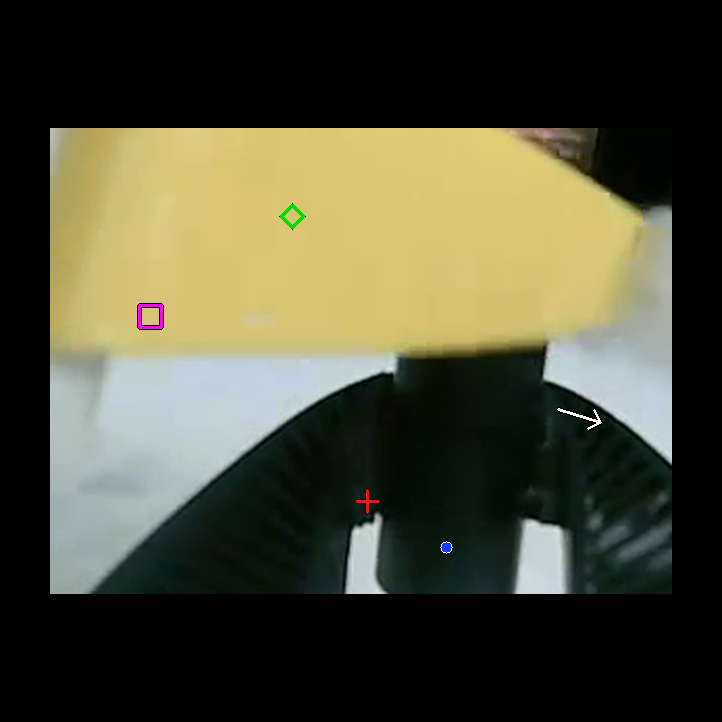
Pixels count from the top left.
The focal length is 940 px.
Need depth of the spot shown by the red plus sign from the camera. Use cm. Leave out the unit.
12.0
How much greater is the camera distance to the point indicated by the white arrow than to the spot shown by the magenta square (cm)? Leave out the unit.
5.3
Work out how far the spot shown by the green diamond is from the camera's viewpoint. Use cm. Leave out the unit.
6.8
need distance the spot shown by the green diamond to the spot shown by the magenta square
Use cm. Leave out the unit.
1.2
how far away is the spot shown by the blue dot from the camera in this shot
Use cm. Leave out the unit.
12.1
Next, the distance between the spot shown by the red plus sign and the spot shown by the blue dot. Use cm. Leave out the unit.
1.2
